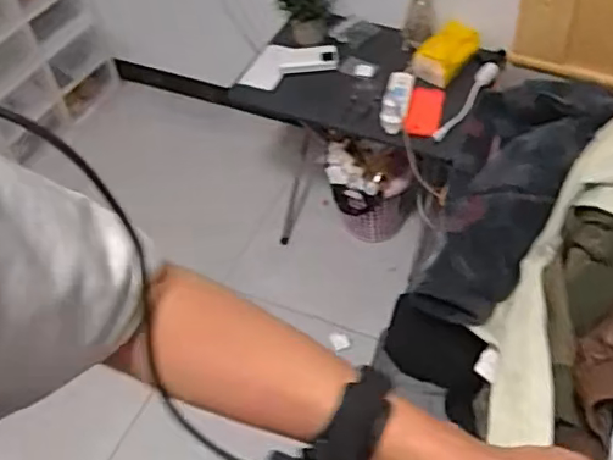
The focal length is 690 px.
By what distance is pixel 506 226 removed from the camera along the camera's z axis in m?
1.086

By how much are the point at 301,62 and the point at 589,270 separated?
37.64 inches

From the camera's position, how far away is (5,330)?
1.191 ft

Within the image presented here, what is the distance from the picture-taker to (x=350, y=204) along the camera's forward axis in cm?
175.6

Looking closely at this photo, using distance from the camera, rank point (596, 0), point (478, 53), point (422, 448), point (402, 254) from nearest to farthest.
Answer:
point (422, 448) → point (596, 0) → point (478, 53) → point (402, 254)

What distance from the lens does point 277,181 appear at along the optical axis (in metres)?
2.074

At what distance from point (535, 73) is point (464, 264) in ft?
2.024

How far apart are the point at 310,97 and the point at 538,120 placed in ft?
1.954

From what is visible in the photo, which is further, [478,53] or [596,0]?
[478,53]

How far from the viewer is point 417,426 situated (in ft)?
1.462

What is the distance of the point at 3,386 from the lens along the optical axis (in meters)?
0.407

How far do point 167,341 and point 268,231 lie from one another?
161.2 centimetres

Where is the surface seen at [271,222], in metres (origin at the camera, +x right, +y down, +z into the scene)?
(-0.092, -0.027, 2.074)

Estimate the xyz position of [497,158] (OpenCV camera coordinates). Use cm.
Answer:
(35.1, -13.1, 120.6)

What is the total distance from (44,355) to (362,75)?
1359mm

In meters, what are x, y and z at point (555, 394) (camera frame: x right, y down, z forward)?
(0.298, 0.195, 0.798)

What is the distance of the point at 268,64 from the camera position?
5.523 ft

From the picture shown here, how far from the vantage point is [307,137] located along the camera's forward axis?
2.011 metres

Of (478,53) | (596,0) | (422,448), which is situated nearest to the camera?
(422,448)

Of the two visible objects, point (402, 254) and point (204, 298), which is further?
point (402, 254)

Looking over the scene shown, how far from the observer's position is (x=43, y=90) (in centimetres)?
235.0

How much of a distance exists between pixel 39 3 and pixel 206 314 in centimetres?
185.2
